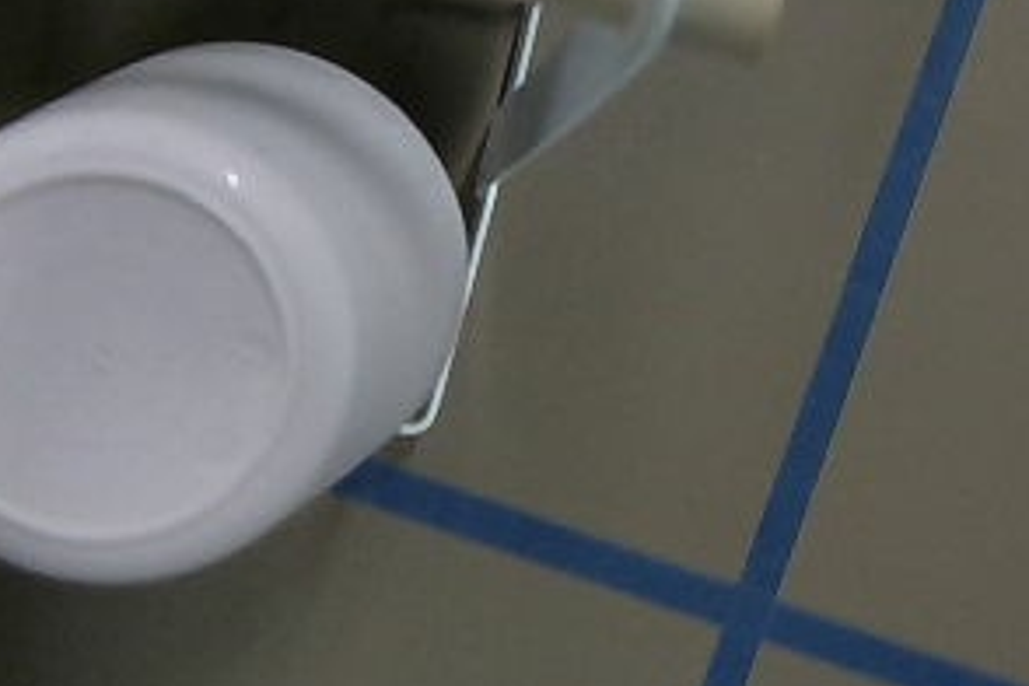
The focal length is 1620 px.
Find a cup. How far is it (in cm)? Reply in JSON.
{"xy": [173, 299], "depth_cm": 19.0}
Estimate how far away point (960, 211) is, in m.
0.393
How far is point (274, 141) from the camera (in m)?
0.201
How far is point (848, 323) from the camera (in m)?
0.383
